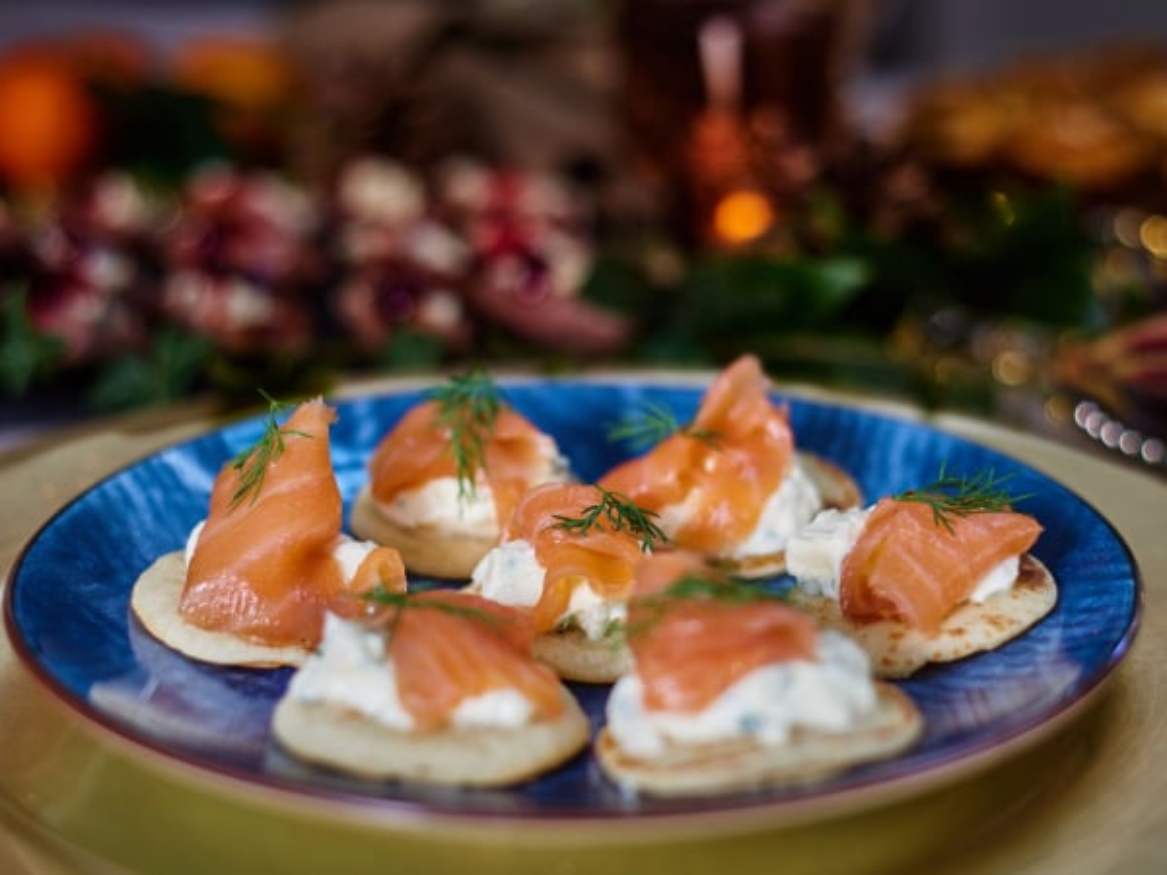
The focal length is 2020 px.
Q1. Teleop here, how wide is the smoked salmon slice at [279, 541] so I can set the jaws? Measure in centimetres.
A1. 4.1 cm

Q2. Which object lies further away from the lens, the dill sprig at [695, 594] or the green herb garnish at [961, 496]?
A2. The green herb garnish

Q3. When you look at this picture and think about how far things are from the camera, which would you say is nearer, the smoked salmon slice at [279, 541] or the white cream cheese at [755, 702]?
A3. The white cream cheese

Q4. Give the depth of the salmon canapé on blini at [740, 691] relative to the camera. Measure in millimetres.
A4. 340 mm

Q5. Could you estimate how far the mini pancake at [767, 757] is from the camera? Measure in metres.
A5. 0.332 m

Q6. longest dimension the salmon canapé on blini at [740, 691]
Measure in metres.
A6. 0.050 m

